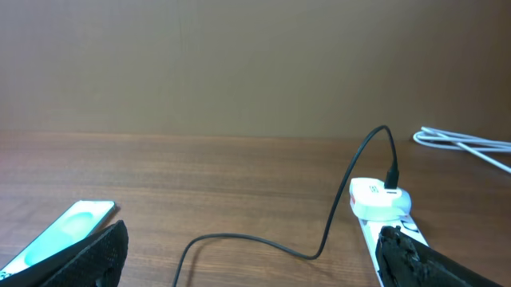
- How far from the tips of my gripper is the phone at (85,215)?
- 379 millimetres, roughly.
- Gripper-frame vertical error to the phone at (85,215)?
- It's 182 millimetres down in the gripper's frame.
